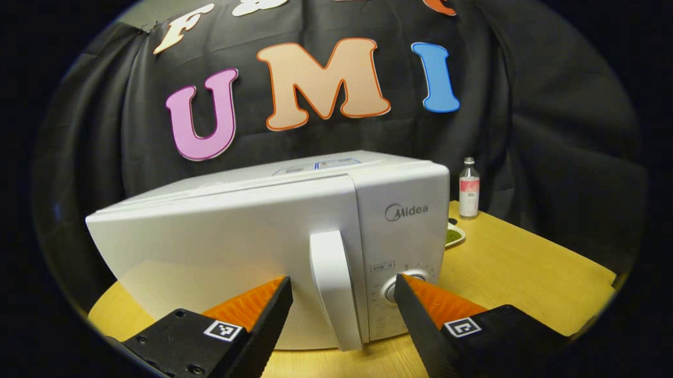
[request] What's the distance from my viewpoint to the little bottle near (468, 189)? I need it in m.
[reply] 0.451 m.
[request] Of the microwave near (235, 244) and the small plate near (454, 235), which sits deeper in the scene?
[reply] The small plate.
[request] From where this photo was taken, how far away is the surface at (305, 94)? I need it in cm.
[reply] 50.8 cm.
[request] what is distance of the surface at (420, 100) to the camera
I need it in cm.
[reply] 53.3 cm.
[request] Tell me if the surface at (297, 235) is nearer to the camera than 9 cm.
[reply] No.
